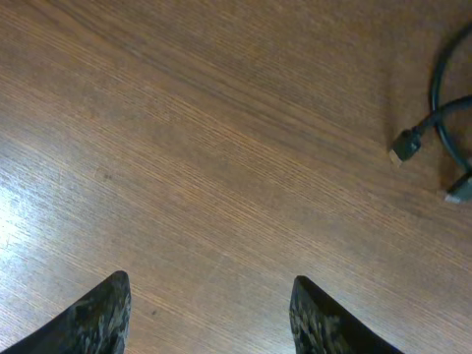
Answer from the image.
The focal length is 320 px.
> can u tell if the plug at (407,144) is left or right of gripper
right
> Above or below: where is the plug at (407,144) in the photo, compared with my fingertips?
Above.
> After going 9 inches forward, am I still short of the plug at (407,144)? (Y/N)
N.
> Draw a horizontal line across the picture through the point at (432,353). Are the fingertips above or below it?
Above.
